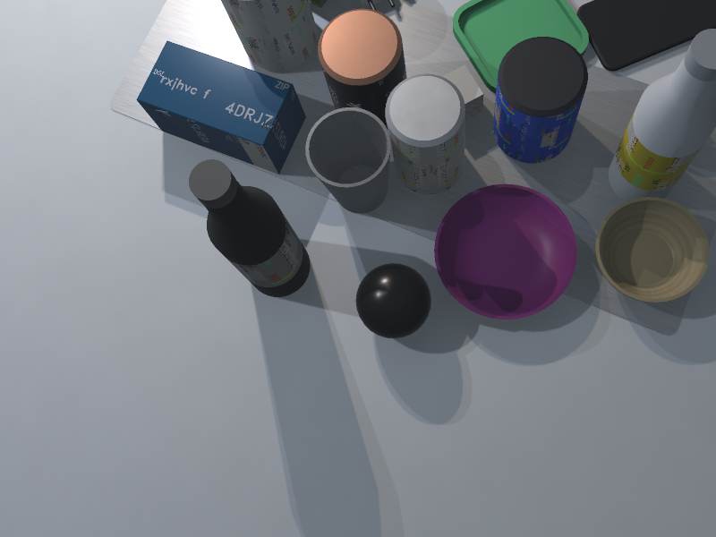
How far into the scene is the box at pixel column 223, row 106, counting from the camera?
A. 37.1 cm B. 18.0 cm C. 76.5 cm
C. 76.5 cm

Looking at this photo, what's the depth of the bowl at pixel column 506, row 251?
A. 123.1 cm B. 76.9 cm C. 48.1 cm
B. 76.9 cm

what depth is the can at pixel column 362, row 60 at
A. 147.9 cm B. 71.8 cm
B. 71.8 cm

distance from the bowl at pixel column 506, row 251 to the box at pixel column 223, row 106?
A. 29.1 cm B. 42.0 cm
A. 29.1 cm

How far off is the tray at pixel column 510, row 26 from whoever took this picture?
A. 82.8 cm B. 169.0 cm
A. 82.8 cm

